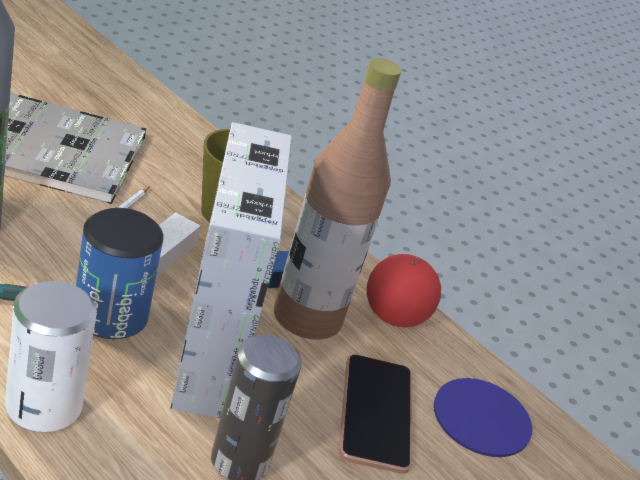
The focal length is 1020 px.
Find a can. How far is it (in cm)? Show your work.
Position in the image: (255, 407)
Edges: (225, 400), (285, 416)
Size in the image = sqrt((285 - 225)^2 + (416 - 400)^2) = 62 px
Physical size: about 5.1 cm
Depth = focal length * physical size / size in the image = 1020 * 5.1 / 62 = 83.9 cm
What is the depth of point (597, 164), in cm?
330.4
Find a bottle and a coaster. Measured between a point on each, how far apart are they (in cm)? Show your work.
Bottle: at (339, 215), depth: about 96.8 cm
Coaster: at (482, 417), depth: about 102.3 cm
Offset in the image plane: about 24.7 cm
Depth offset = 102.3 - 96.8 = 5.5 cm
Total distance = sqrt(offset in the image plane^2 + depth offset^2) = sqrt(24.7^2 + 5.5^2) = 25.3 cm
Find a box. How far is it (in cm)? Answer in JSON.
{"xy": [233, 265], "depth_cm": 83.8}
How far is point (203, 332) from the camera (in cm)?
88.2
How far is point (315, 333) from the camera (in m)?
1.057
